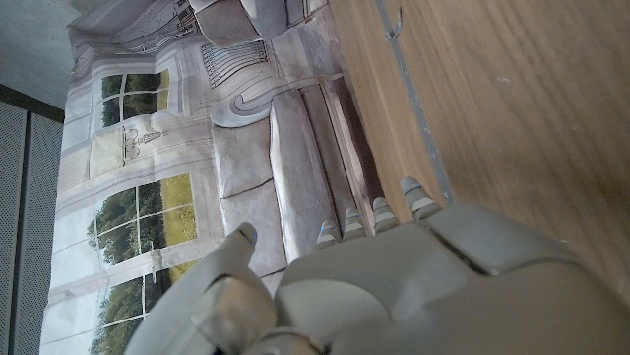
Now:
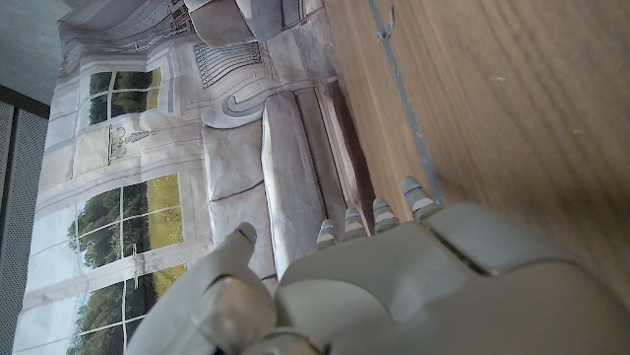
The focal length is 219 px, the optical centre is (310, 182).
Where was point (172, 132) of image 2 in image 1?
[183, 132]
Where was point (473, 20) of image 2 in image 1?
[480, 25]
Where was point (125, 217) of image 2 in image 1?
[141, 215]
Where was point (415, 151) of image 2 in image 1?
[424, 146]
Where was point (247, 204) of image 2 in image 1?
[257, 201]
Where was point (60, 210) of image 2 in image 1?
[79, 210]
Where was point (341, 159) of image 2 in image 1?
[348, 154]
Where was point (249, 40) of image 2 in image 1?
[254, 39]
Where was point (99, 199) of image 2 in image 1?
[116, 199]
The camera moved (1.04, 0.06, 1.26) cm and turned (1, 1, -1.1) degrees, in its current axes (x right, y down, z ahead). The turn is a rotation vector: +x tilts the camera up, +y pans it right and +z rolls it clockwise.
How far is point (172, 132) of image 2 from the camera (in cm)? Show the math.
Match in image 1: (183, 132)
Lens distortion: small
Without the rotation = (183, 132) rotated by (-1, -1, 1.1) degrees = (179, 133)
Disparity in x = 179 - 172 = 7 px, too small to triangulate
Estimated depth ≈ 55.7 cm
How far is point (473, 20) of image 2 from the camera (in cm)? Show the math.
Match in image 1: (480, 25)
Lens distortion: small, but non-square pixels can throw off triangulation
Estimated depth ≈ 12.0 cm
